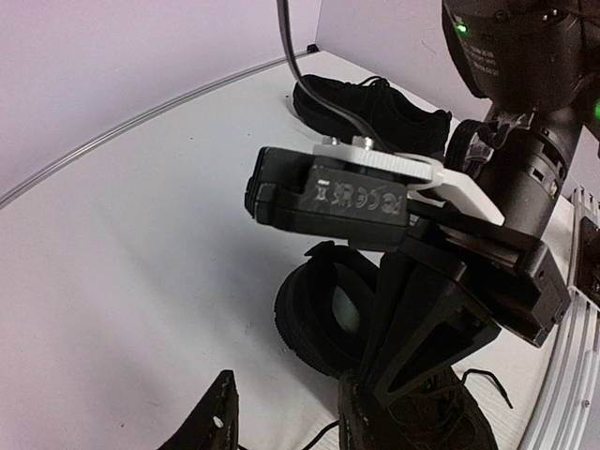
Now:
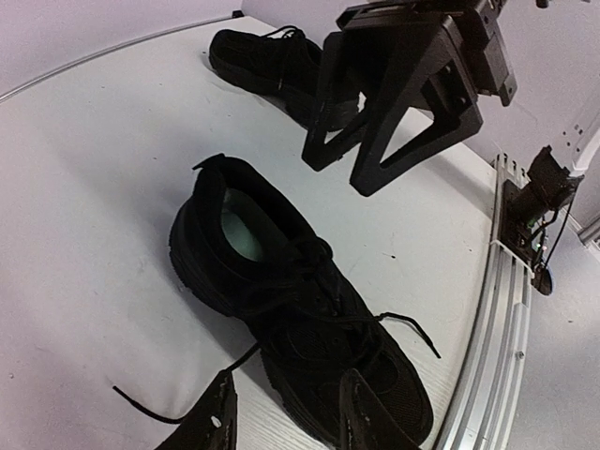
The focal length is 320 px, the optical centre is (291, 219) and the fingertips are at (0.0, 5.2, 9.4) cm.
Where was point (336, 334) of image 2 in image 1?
[428, 403]
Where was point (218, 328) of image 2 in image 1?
[320, 387]
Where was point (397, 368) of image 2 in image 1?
[475, 427]
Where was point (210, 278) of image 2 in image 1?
[318, 351]
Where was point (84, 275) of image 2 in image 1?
[192, 336]
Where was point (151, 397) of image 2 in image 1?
[257, 448]
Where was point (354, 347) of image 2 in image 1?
[442, 413]
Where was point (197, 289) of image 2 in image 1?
[301, 352]
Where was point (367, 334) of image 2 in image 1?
[453, 400]
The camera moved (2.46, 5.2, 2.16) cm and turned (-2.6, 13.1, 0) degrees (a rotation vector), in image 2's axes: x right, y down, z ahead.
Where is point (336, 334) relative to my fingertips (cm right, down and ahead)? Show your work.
Match in image 1: (428, 403)
Lens distortion: too large to triangulate
Depth by eye ≈ 19.6 cm
Right of the camera ≈ 2.9 cm
Down from the camera ≈ 7.5 cm
Offset = (right, down, depth) − fingertips = (2.9, 7.5, 19.6) − (0.0, 5.2, 9.4) = (2.9, 2.3, 10.2) cm
Between the fingers? no
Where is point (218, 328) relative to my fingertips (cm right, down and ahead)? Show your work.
Match in image 1: (320, 387)
Lens distortion: too large to triangulate
Depth by eye ≈ 25.5 cm
Right of the camera ≈ -6.2 cm
Down from the camera ≈ 9.3 cm
Offset = (right, down, depth) − fingertips = (-6.2, 9.3, 25.5) − (0.0, 5.2, 9.4) = (-6.2, 4.1, 16.1) cm
Between the fingers? no
